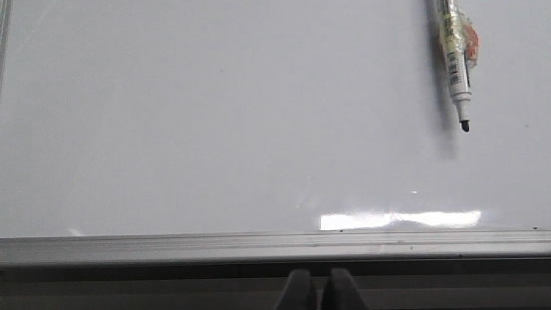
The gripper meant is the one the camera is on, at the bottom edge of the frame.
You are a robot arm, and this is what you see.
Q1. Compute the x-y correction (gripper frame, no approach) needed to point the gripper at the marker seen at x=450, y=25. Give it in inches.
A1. Right by 3.8 inches, up by 1.7 inches

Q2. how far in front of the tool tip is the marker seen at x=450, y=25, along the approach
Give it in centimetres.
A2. ~26.2 centimetres

